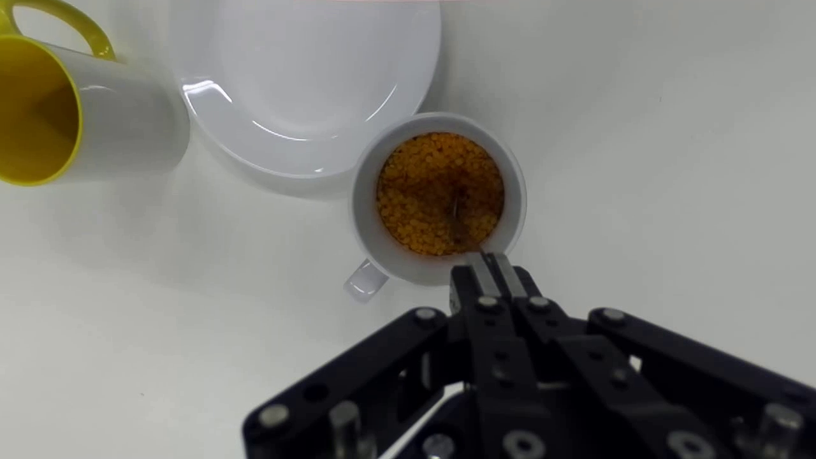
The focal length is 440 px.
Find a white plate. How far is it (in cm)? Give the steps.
Pixel: (304, 72)
Endpoints: (182, 89), (427, 89)
Span in pixels = 427 - 182 = 245 px
Real span ~ 18.0 cm
Distance = focal length * real span / span in pixels = 440 * 18.0 / 245 = 32.3 cm
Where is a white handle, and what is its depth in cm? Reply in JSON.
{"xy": [364, 284], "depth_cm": 32.4}
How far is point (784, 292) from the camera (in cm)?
29.1
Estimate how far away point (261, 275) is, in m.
0.34
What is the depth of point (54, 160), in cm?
28.7
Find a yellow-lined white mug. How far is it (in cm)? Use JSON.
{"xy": [94, 122], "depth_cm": 24.3}
